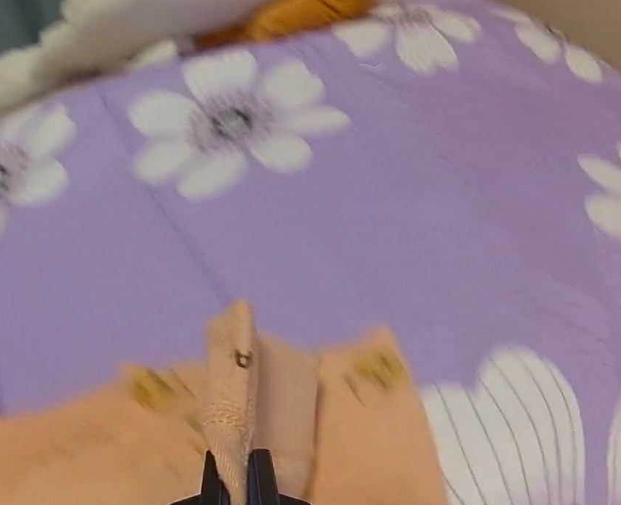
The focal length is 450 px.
[request] Checking: how far is the surface at (339,179) from my camera right now? Answer in centimetres.
[reply] 35.8 cm.
[request] Quick one: how much further out is the surface at (461,293) than the surface at (108,446)? Answer in centimetres.
[reply] 6.3 cm, approximately.
[request] Tell me how far into the scene the peach garment at (61,476) sits, measured from the camera. Answer in centimetres.
[reply] Roughly 16.2 cm from the viewpoint.
